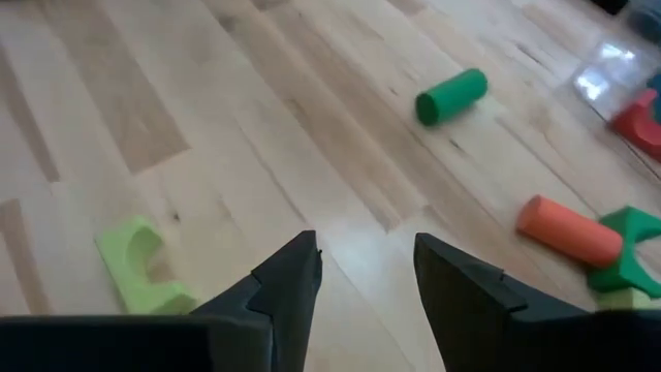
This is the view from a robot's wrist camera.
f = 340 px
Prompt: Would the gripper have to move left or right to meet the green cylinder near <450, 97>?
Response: Right

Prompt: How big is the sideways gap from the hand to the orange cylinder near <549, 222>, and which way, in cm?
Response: 14.1 cm to the right

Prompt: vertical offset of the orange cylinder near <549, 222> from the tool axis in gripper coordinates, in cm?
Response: 5.1 cm down

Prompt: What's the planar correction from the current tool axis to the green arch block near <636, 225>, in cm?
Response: 20.4 cm to the right; 5.3 cm down

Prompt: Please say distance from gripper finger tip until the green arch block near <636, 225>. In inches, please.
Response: Approx. 9.5 in

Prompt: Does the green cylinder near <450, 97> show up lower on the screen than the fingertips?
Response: No

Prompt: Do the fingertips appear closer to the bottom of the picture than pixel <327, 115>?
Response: Yes

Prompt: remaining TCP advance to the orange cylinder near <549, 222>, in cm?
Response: Approx. 11.7 cm

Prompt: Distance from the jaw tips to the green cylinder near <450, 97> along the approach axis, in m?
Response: Approx. 0.193 m

